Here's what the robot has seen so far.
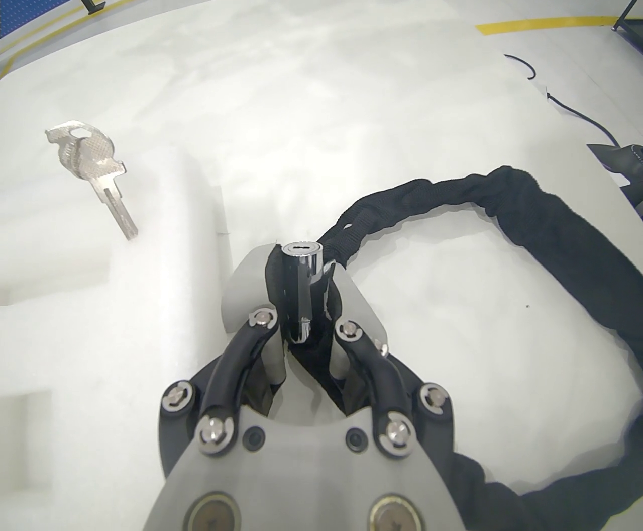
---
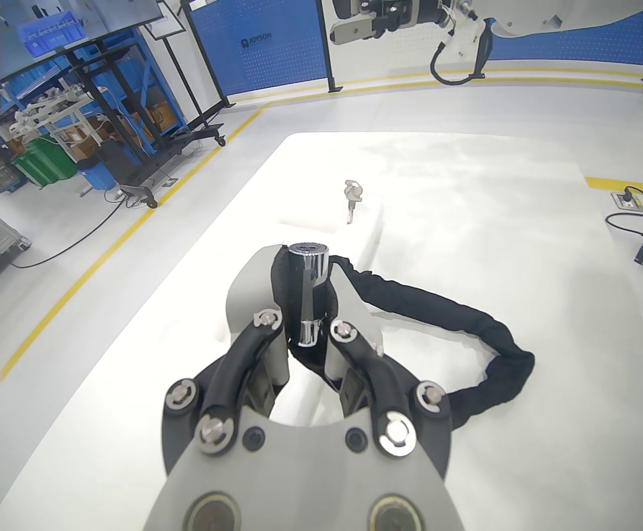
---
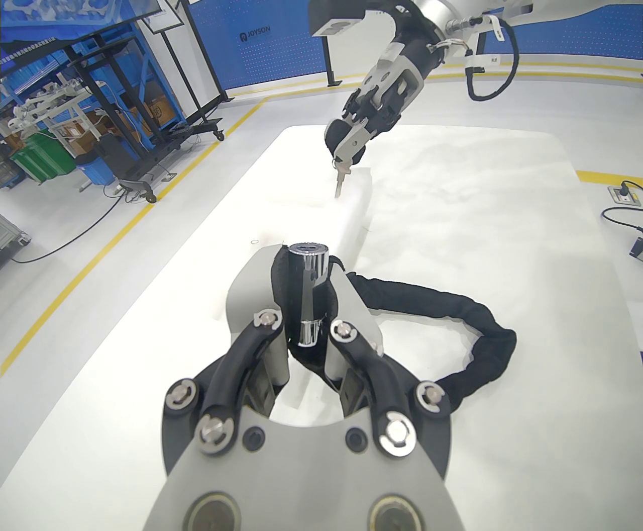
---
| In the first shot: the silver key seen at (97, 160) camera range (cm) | 12 |
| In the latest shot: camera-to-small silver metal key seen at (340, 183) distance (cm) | 33 |
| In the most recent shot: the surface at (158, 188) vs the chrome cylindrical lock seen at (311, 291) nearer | chrome cylindrical lock seen at (311, 291) |
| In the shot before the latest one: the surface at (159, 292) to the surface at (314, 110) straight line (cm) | 253 |
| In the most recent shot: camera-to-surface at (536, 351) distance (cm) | 23 |
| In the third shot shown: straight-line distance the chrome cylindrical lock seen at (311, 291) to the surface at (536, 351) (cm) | 26 |
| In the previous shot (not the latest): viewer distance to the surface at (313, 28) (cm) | 218 |
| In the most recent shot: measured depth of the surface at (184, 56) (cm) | 255 |
